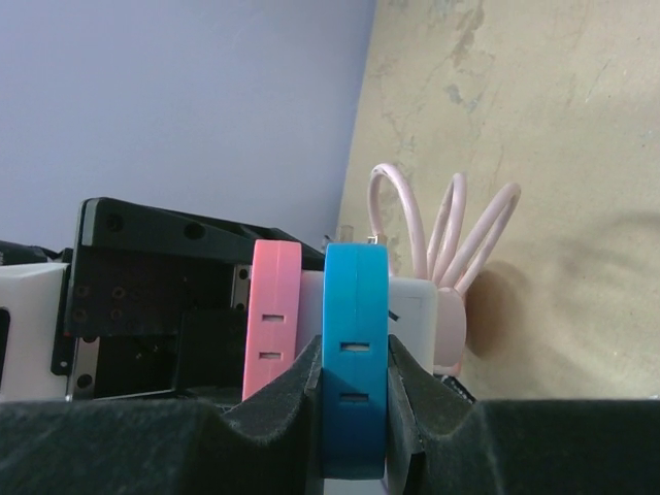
Looking at the spot at pixel column 614, row 271 and the spot at pixel column 302, row 160, what sits nearer the lens is the spot at pixel column 614, row 271.
The camera sees the spot at pixel column 337, row 329 at a depth of eleven centimetres.
From the lens, the spot at pixel column 426, row 171 is about fifty centimetres away.
